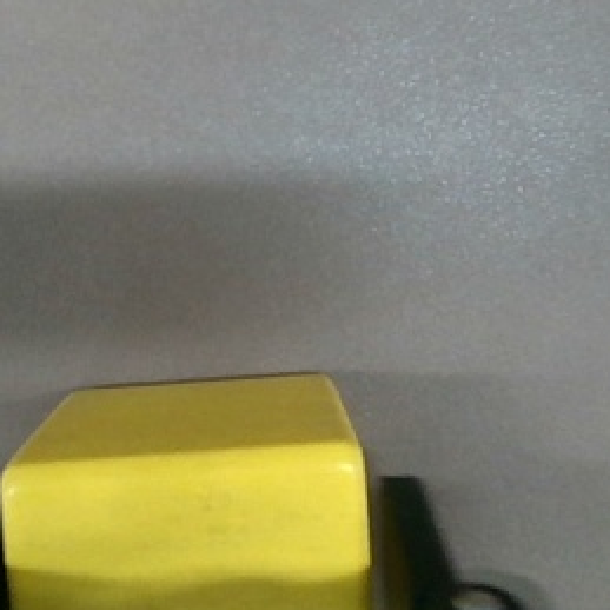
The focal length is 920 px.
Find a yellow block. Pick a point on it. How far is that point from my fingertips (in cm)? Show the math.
Where the fingertips would meet: pixel (209, 519), depth ≈ 16.4 cm
Yellow block: pixel (187, 519), depth ≈ 12.3 cm
Forward = object depth - fingertip depth = 12.3 - 16.4 = -4.1 cm
Right of the fingertips ≈ 0.0 cm
Down from the fingertips ≈ -1.5 cm
Total distance = sqrt(forward^2 + right^2 + down^2) = sqrt((-4.1)^2 + 0.0^2 + (-1.5)^2) = 4.4 cm
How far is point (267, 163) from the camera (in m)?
0.170
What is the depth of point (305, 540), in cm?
12.3
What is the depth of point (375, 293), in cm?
17.0
